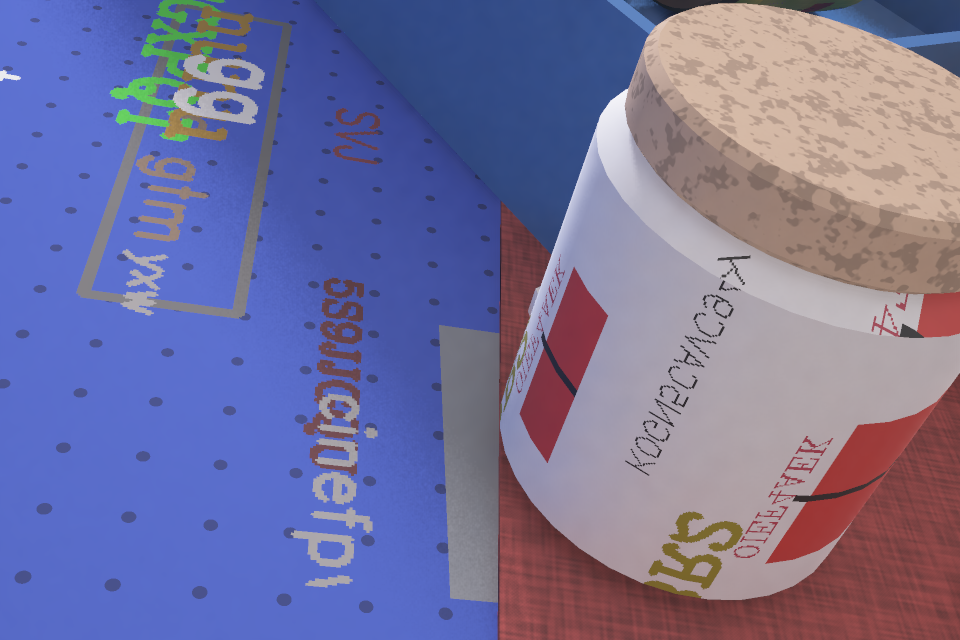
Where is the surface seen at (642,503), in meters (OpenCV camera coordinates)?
(0.032, 0.036, 0.213)

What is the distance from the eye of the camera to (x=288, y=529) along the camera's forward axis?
0.735ft

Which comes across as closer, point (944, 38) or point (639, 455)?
point (639, 455)

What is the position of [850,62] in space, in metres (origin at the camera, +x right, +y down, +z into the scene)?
(0.072, -0.050, 0.211)

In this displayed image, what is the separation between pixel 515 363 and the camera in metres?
0.246

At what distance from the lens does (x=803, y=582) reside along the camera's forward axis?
24.4 cm

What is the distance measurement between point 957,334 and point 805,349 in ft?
0.089

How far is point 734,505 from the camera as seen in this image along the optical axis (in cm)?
20.7

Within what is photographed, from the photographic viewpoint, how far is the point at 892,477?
278 mm

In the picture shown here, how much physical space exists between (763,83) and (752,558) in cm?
9.4

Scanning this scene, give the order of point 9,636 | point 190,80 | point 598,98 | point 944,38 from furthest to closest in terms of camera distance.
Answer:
1. point 190,80
2. point 944,38
3. point 598,98
4. point 9,636

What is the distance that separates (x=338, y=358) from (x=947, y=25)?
386 mm

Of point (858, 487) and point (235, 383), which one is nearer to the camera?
point (858, 487)

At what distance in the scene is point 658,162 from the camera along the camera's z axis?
7.35 inches

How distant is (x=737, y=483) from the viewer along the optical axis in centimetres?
20.3

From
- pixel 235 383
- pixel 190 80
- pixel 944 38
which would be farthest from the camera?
pixel 190 80

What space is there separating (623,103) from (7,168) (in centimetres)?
17.4

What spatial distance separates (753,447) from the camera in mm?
197

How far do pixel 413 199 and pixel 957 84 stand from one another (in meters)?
0.159

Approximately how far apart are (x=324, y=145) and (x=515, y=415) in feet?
0.441

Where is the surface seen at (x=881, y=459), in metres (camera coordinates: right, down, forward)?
(0.077, 0.027, 0.208)

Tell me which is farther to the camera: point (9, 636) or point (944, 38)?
point (944, 38)

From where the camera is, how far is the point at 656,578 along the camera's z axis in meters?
0.224
